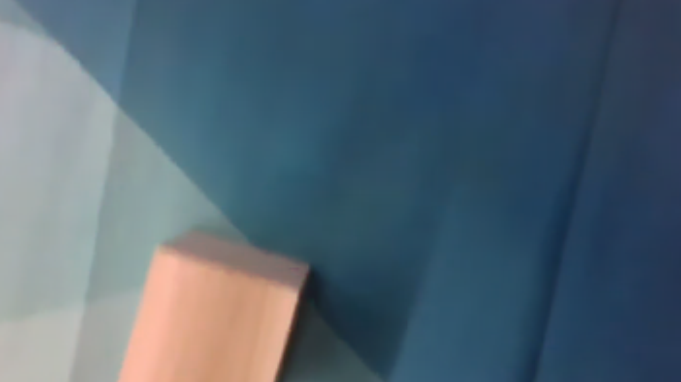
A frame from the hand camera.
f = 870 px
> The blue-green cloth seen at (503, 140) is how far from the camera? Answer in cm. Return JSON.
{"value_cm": 38.0}
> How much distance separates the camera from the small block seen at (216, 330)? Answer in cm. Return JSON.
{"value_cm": 33.4}
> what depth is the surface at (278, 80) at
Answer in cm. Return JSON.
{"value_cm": 38.2}
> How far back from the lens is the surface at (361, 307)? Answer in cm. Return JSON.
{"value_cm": 38.8}
